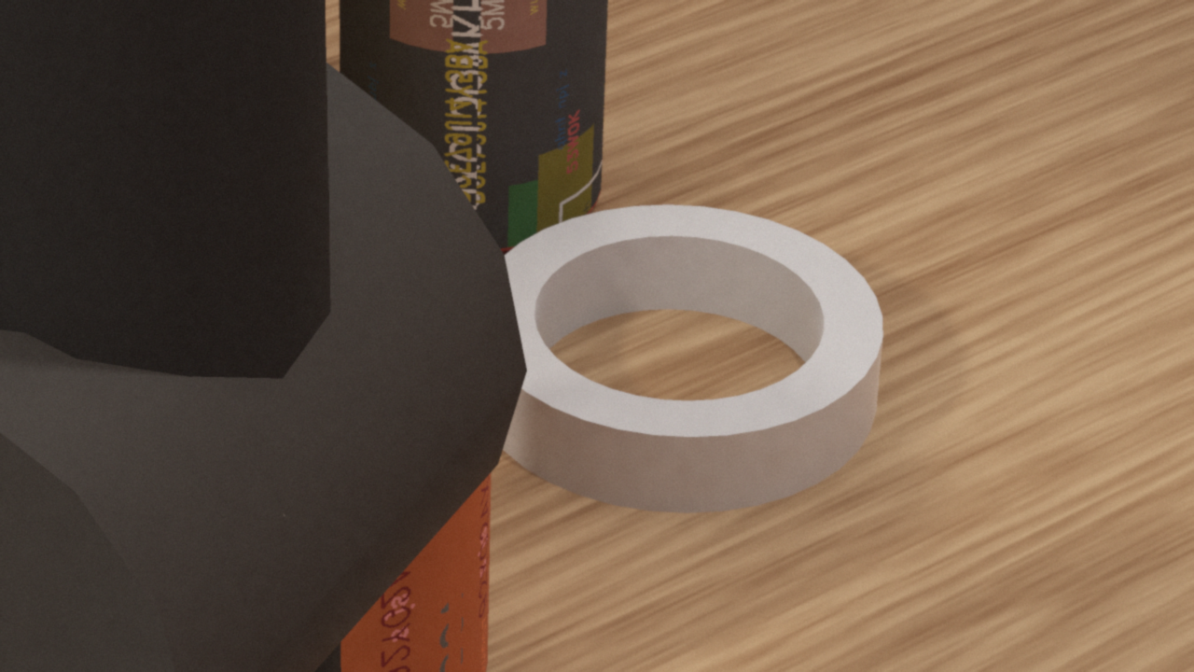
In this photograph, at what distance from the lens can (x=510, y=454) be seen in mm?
993

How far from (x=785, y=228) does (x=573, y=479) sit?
10.7 centimetres

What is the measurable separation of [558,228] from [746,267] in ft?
0.170

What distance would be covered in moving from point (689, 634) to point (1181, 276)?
0.703ft

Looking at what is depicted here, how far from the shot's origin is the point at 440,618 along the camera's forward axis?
0.874 metres

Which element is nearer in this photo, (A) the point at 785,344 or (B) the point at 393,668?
(B) the point at 393,668

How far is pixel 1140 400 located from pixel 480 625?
21.9 centimetres

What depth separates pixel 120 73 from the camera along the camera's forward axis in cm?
59.0

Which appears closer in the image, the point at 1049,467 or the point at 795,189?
the point at 1049,467

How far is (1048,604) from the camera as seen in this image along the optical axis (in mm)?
950

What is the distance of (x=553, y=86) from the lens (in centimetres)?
104.1

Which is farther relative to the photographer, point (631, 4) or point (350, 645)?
point (631, 4)

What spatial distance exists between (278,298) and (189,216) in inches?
1.13

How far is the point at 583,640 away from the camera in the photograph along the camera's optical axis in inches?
36.73

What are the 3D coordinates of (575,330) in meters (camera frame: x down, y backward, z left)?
(-0.001, -1.041, 0.006)

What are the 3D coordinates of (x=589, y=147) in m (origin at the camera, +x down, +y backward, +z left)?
(-0.052, -1.067, 0.002)

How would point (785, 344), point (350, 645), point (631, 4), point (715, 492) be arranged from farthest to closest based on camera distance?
point (631, 4) > point (785, 344) > point (715, 492) > point (350, 645)

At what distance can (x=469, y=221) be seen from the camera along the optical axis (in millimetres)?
688

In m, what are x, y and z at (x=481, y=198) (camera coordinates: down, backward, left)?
(-0.038, -1.053, 0.032)

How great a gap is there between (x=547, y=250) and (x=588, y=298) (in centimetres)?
1.9

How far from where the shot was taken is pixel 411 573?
0.859 meters

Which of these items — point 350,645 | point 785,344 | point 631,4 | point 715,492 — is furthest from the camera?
point 631,4

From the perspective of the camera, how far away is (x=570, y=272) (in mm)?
1028
